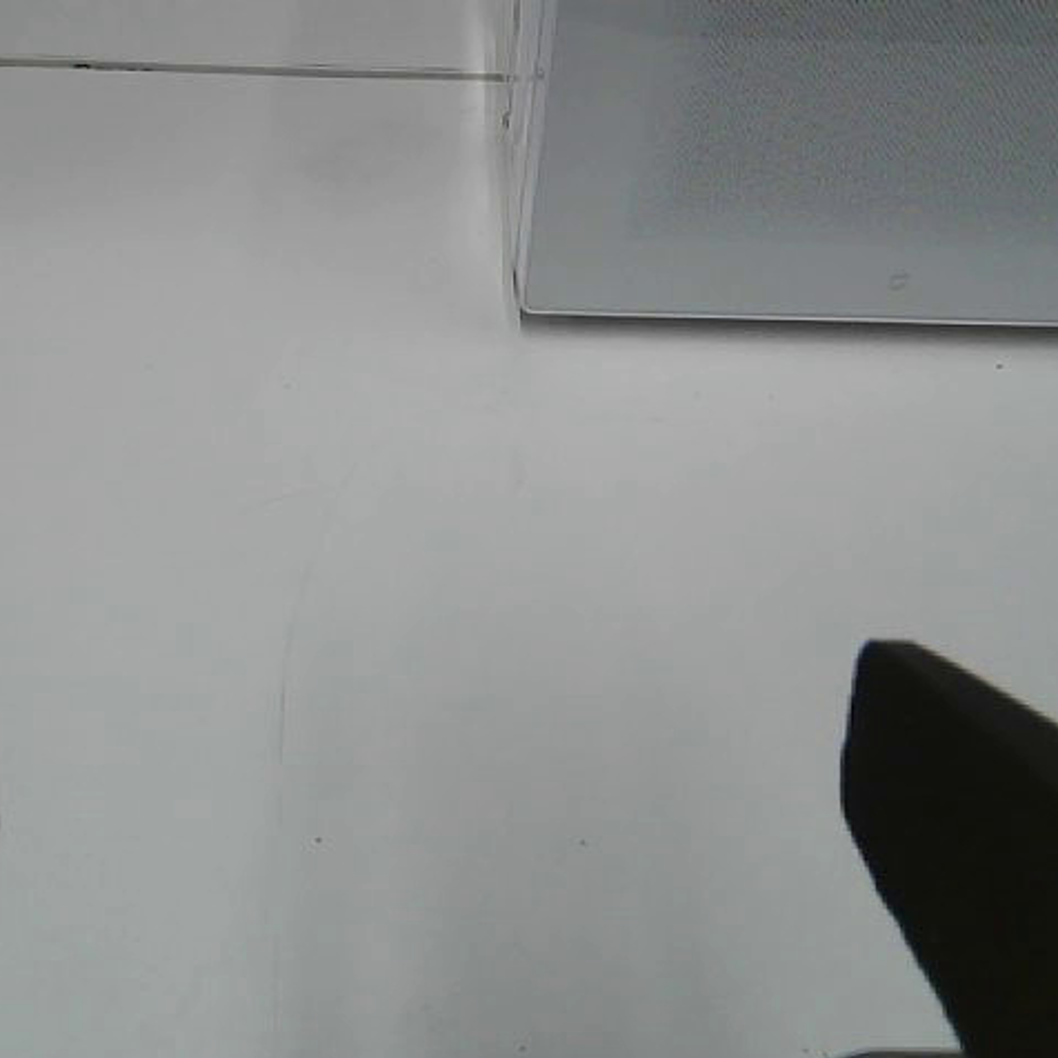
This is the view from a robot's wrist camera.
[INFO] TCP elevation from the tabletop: 25 centimeters.
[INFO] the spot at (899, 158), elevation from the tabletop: 10 centimeters.
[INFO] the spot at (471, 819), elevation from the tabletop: 0 centimeters.
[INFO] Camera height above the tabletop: 36 centimeters.
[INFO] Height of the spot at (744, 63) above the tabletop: 14 centimeters.
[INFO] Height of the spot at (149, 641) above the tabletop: 0 centimeters.
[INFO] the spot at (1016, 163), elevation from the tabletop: 10 centimeters.
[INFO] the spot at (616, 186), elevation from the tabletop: 8 centimeters.
